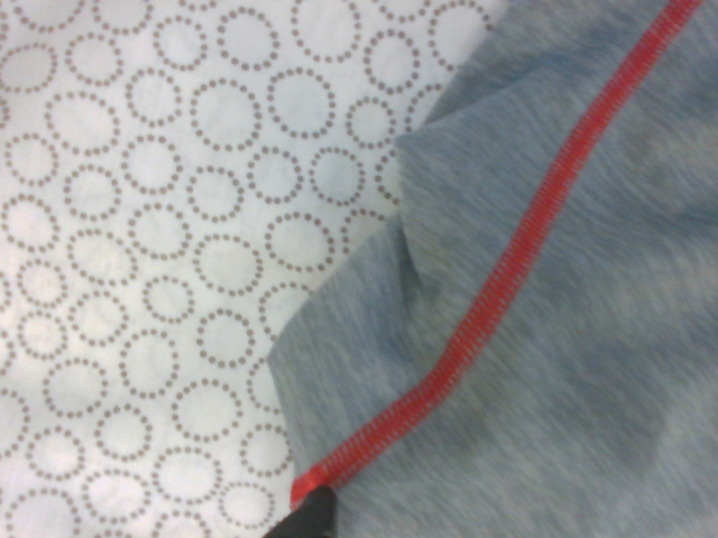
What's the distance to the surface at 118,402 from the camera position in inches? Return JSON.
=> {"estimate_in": 7.4}
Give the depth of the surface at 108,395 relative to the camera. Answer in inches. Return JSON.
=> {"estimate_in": 7.4}
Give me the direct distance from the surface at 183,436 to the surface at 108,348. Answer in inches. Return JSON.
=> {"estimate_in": 1.3}
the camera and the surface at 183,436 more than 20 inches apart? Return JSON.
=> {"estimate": false}
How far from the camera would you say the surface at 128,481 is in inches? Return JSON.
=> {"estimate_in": 7.6}
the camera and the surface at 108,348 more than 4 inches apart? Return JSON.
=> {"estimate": true}
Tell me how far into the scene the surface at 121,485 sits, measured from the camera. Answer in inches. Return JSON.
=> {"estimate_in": 7.6}
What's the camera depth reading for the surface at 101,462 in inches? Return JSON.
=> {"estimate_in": 7.5}
